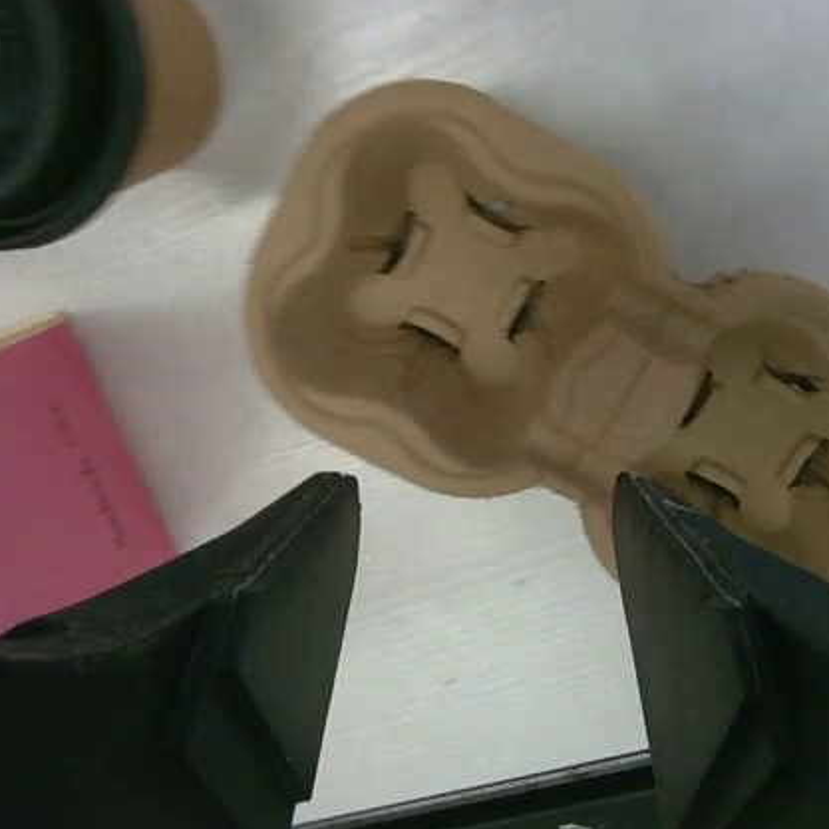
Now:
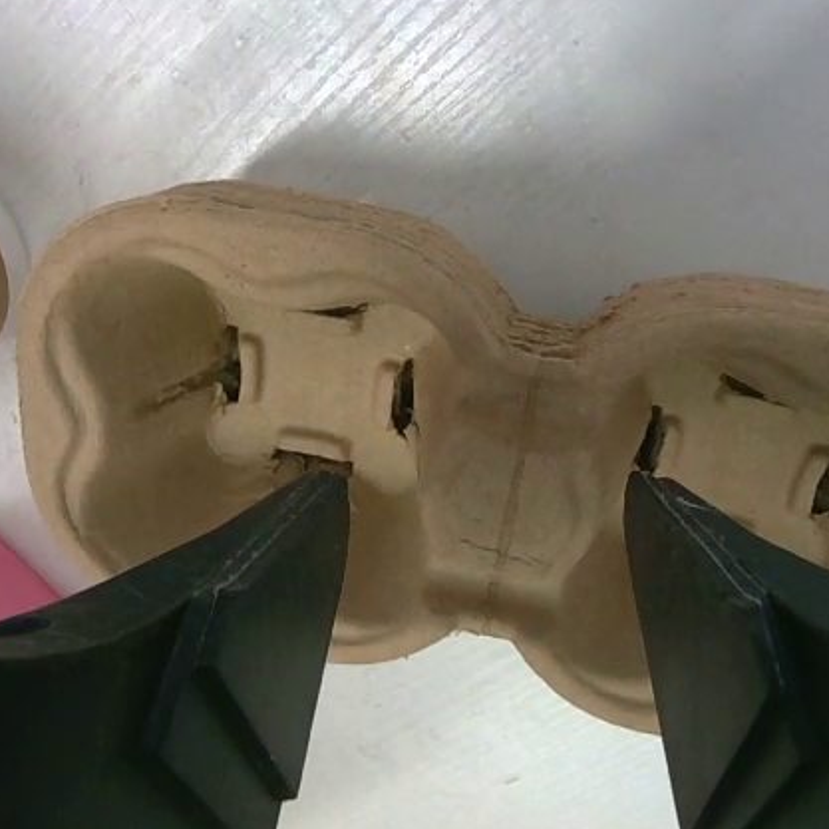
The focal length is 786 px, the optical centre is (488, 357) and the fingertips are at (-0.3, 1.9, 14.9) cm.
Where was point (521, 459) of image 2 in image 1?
[649, 359]
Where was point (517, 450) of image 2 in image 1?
[648, 351]
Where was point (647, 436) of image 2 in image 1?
[700, 389]
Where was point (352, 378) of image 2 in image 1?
[491, 283]
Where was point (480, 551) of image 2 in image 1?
[589, 423]
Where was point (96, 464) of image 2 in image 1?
[307, 273]
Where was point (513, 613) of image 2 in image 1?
[585, 484]
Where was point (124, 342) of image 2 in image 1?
[363, 189]
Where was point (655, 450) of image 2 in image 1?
[701, 402]
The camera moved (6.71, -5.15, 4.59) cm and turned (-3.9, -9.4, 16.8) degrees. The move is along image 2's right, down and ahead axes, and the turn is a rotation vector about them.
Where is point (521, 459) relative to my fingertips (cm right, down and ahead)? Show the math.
In image 1: (649, 359)
Lens distortion: small
With the camera's turn undone = (649, 359) rotated by (3.9, 9.4, -16.8) degrees = (774, 236)
Parallax in x = 774 - 521 = 253 px
Pixels from centre = 774 - 488 = 286 px
Depth = (focal length * move right - pixels from centre * move ahead) / parallax = (786 * 6.71 - 286 * 4.59) / 253 = (5274.06 - 1312.74) / 253 = 3961.32 / 253 = 15.7 cm
Right of the camera = (x - centre x) * depth / focal length = (521 - 488) * 15.7 / 786 = 0.7 cm
Down from the camera = (y - centre y) * depth / focal length = (459 - 357) * 15.7 / 786 = 2.0 cm
Offset = (right, down, depth) - fingertips = (0.7, 2.0, 15.7) - (-0.3, 1.9, 14.9) = (1.0, 0.1, 0.8) cm
Is that point where the fingertips would close? yes
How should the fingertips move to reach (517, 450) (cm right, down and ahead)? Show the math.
In image 1: (648, 351)
Lens distortion: small
With the camera's turn undone = (648, 351) rotated by (3.9, 9.4, -16.8) degrees = (770, 228)
Parallax in x = 770 - 517 = 253 px
Pixels from centre = 770 - 488 = 282 px
Depth = (focal length * move right - pixels from centre * move ahead) / parallax = (786 * 6.71 - 282 * 4.59) / 253 = (5274.06 - 1294.38) / 253 = 3979.68 / 253 = 15.7 cm
Right of the camera = (x - centre x) * depth / focal length = (517 - 488) * 15.7 / 786 = 0.6 cm
Down from the camera = (y - centre y) * depth / focal length = (450 - 357) * 15.7 / 786 = 1.9 cm
Offset = (right, down, depth) - fingertips = (0.6, 1.9, 15.7) - (-0.3, 1.9, 14.9) = (0.9, 0.0, 0.8) cm
Is that point where the fingertips would close? maybe
